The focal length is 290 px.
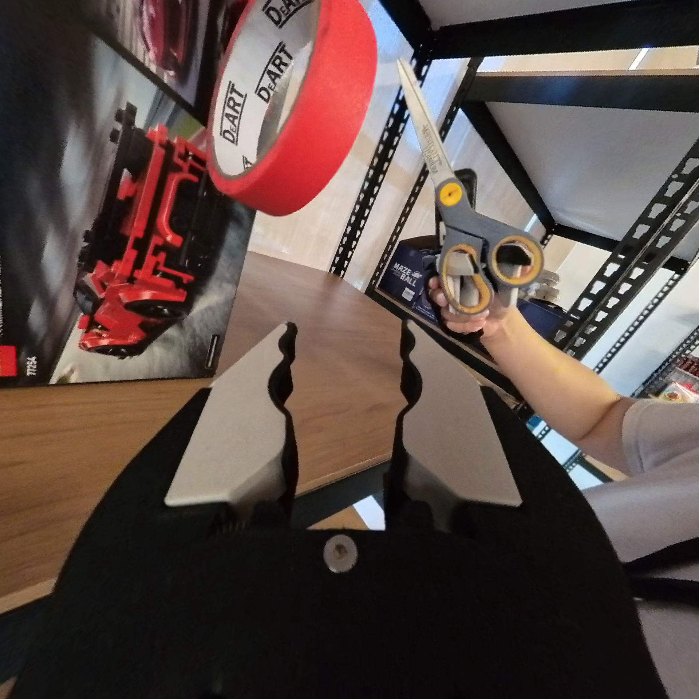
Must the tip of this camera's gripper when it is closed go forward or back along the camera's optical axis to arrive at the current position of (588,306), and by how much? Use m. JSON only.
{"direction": "forward", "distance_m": 0.315}

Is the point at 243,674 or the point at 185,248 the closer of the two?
the point at 243,674

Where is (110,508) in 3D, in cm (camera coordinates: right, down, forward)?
(-4.9, 3.3, 6.1)

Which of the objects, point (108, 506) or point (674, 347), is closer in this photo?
point (108, 506)

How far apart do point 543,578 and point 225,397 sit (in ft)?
0.28

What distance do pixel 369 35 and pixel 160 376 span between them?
0.757 ft

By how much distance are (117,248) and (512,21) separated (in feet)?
2.65

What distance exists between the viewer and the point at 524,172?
1.17 meters

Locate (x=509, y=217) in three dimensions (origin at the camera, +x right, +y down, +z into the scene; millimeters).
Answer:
(714, -590, 1308)

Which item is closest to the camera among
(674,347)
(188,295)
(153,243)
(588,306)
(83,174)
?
(83,174)

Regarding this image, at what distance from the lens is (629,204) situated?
3.341 feet

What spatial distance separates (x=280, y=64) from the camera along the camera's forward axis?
155mm

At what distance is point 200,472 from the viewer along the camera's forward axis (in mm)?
68

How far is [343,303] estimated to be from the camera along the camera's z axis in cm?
63.8

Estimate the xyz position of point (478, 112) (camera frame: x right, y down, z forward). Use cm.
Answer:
(37.3, -68.7, 84.9)

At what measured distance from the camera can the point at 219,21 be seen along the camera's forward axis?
0.14 metres

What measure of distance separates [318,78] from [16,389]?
0.745 feet

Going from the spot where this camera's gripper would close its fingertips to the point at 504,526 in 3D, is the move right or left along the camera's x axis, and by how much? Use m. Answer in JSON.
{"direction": "right", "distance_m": 0.031}

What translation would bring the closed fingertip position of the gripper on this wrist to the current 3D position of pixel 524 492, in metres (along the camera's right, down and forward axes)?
(0.038, 0.045, -0.090)

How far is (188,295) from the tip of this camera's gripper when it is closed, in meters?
0.12

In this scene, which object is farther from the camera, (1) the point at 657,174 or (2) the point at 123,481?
(1) the point at 657,174

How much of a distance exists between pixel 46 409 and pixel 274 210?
0.17 metres

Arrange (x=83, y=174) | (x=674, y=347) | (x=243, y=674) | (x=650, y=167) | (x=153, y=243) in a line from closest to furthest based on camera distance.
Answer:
1. (x=243, y=674)
2. (x=83, y=174)
3. (x=153, y=243)
4. (x=650, y=167)
5. (x=674, y=347)

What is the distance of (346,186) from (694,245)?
52.87 inches

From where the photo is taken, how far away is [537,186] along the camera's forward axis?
1256mm

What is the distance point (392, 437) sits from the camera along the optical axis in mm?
281

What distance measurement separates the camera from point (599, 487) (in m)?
0.27
